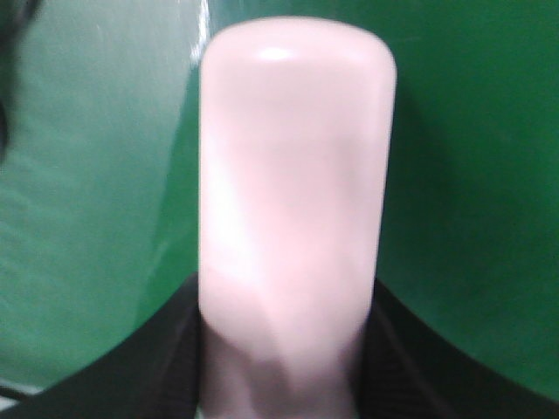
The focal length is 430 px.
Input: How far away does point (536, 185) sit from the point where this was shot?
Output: 7.6in
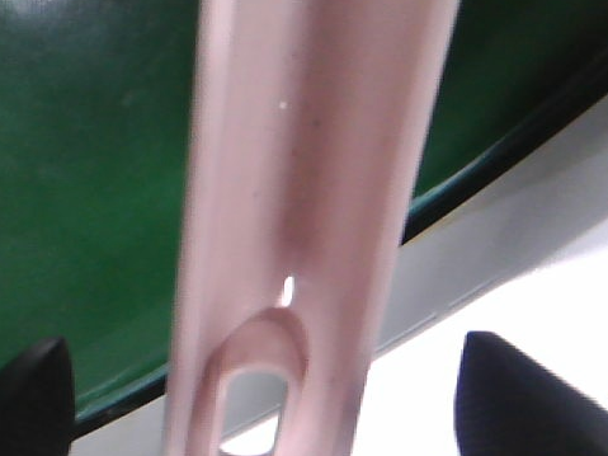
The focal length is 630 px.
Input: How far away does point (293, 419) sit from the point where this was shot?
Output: 4.5in
